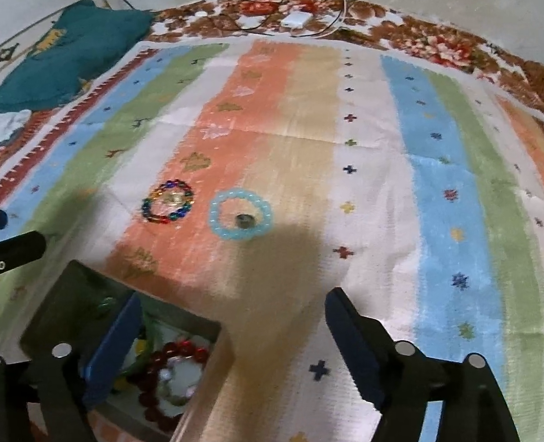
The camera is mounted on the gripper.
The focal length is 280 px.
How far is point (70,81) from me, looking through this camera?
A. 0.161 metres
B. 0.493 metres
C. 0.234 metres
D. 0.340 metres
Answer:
B
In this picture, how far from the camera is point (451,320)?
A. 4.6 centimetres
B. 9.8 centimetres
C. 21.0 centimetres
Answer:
C
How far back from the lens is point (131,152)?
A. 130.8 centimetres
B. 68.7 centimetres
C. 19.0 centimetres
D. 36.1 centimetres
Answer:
D
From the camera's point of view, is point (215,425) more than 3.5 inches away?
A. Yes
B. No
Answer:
A
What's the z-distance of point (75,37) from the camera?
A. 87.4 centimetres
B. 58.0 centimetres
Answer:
B
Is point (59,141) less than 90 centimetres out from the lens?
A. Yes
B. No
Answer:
A
